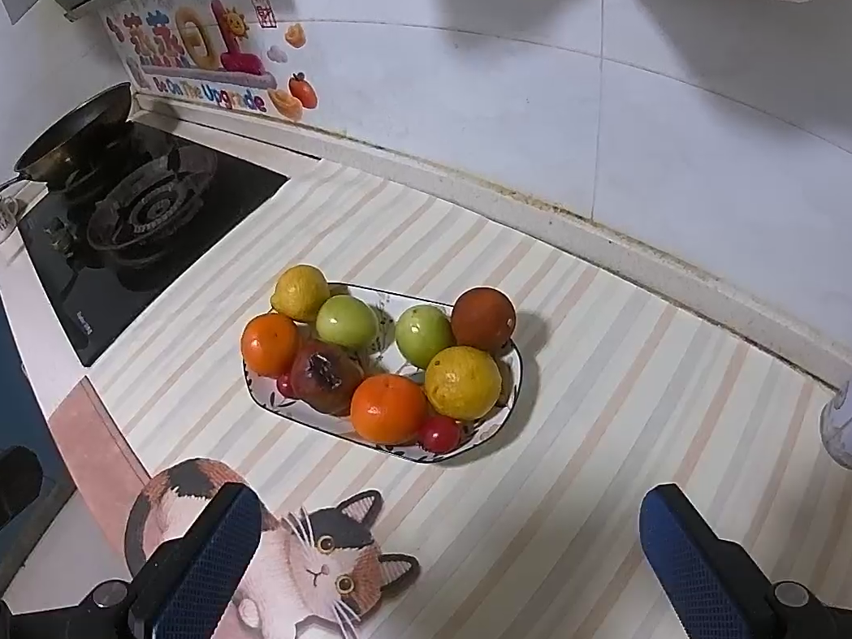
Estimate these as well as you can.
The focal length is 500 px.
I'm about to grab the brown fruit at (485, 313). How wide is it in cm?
5.4 centimeters

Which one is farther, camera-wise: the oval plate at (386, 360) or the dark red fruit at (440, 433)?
The oval plate

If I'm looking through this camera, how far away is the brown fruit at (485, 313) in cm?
41.3 centimeters

